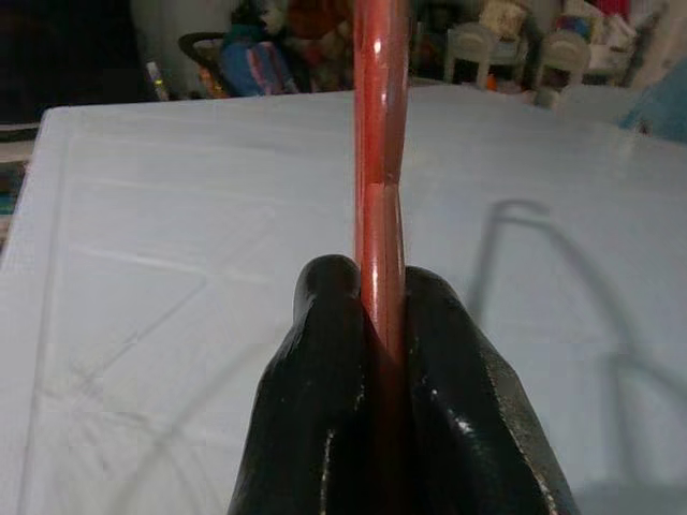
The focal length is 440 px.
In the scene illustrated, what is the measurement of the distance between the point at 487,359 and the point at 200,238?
1.012 feet

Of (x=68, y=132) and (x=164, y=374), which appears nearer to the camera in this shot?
(x=164, y=374)

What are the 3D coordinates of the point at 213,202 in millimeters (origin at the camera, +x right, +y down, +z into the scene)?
(-123, -50, 397)

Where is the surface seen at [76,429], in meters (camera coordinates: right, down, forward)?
(-0.119, 0.076, 0.190)

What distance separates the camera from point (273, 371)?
0.066m

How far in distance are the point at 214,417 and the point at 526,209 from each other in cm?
33.1

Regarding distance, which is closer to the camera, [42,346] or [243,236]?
[42,346]

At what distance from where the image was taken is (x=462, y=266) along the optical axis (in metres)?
0.318

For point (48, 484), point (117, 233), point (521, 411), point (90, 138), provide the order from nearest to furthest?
point (521, 411), point (48, 484), point (117, 233), point (90, 138)

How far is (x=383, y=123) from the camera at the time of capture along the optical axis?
0.089 meters

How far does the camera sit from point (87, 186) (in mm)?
418

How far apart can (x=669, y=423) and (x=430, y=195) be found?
0.882 ft

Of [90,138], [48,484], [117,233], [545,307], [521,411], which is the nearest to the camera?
[521,411]

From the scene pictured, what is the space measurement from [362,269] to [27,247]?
0.337 metres

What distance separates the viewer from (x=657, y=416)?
8.28 inches

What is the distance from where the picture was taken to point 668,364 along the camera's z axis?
0.790 ft

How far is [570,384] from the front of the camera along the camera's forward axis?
22.6cm

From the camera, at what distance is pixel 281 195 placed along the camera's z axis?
0.415m

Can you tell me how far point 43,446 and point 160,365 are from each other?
5.8 cm

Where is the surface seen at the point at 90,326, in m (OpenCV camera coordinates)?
(-0.147, 0.040, 0.248)

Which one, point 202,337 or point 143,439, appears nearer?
point 143,439

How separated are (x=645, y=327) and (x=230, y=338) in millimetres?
251

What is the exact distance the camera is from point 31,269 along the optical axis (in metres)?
0.294
